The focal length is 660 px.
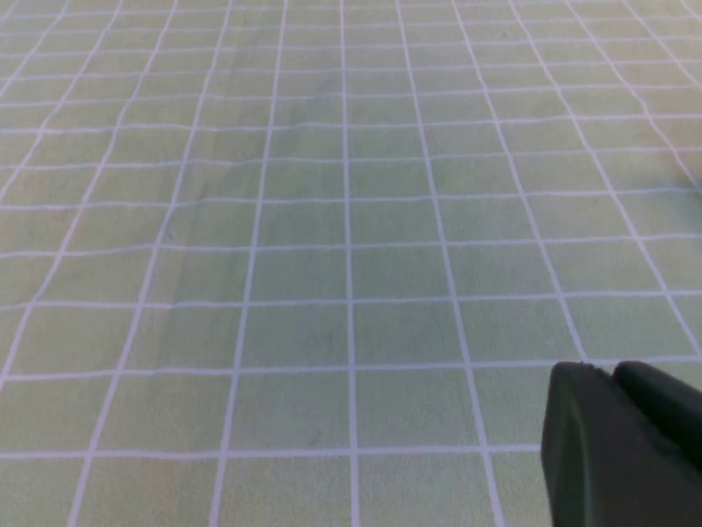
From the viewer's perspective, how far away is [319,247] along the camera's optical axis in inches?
14.64

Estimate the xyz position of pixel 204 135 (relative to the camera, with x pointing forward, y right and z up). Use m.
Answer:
(0.457, -0.098, 0.094)

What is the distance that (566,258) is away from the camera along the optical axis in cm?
36.1

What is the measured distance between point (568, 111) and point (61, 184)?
1.135 feet

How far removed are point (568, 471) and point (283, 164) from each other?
0.355 metres

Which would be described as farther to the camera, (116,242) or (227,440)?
(116,242)

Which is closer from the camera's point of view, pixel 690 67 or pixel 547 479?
pixel 547 479

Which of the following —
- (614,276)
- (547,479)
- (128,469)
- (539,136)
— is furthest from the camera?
(539,136)

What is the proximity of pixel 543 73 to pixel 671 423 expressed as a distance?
477 mm

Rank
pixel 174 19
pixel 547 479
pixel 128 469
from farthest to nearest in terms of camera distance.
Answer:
pixel 174 19
pixel 128 469
pixel 547 479

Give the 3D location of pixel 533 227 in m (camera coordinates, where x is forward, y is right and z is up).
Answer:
(0.380, 0.107, 0.026)

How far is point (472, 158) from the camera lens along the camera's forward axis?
434 millimetres

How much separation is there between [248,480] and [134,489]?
4.6 cm

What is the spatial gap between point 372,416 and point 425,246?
0.116 meters

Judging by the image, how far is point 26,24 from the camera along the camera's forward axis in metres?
0.593

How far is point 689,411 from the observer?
0.090 m

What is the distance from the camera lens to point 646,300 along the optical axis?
337mm

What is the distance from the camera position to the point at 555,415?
0.359ft

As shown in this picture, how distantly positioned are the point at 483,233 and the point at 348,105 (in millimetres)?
167

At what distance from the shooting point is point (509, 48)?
553 mm

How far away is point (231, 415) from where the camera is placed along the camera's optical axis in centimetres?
29.2

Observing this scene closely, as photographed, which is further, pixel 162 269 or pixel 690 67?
pixel 690 67

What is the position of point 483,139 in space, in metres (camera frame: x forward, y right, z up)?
(0.450, 0.092, 0.090)
